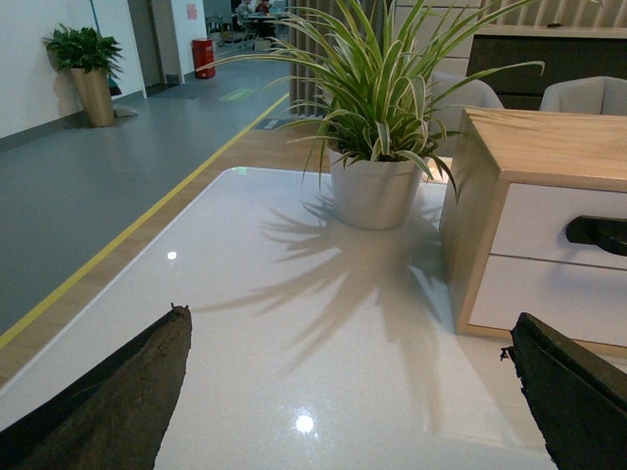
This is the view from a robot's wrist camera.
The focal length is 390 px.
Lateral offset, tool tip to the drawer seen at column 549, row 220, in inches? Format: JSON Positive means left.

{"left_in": -8.5}

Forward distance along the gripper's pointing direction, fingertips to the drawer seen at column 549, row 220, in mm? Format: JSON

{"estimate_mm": 252}

